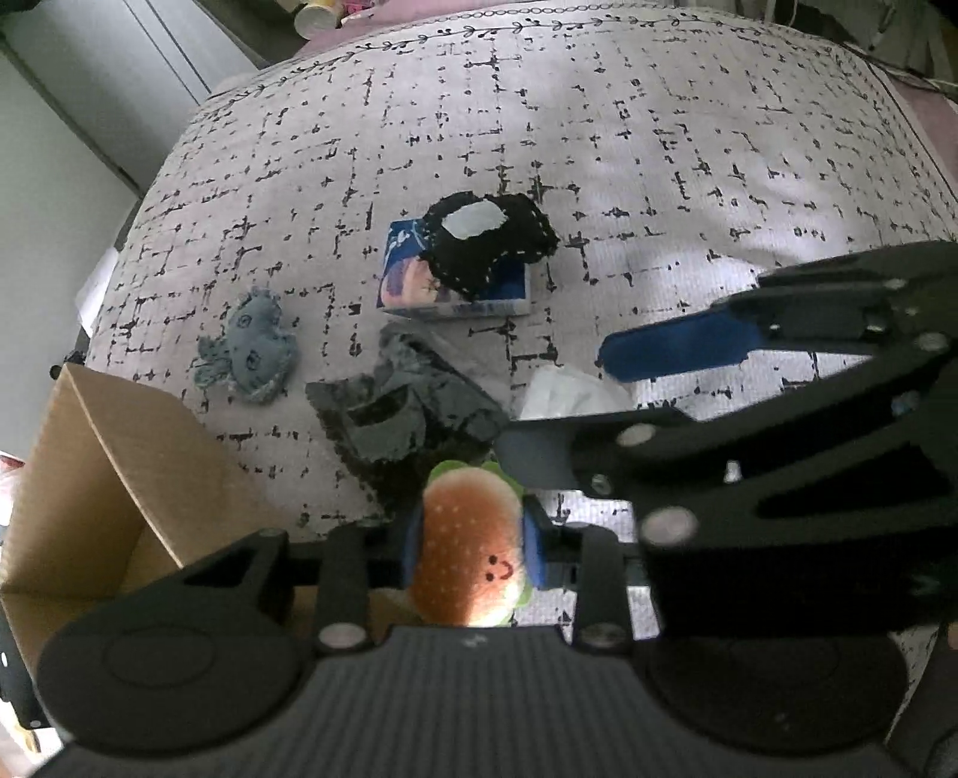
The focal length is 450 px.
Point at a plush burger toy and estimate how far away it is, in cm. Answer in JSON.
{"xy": [470, 550], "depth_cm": 12.8}
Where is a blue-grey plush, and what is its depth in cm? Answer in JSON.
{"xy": [251, 347], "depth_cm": 21.4}
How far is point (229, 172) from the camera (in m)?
0.292
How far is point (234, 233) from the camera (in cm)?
26.9
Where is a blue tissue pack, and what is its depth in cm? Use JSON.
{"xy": [408, 283], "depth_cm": 20.1}
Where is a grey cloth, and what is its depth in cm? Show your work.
Pixel: (401, 407)
Opposite edges: (340, 460), (463, 372)
Size in the image = √((463 - 340)² + (460 - 372)²) = 151 px
Real size ≈ 6.4 cm
Distance from the camera = focal length × real size / size in the image = 450 × 6.4 / 151 = 19.1 cm
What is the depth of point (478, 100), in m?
0.259
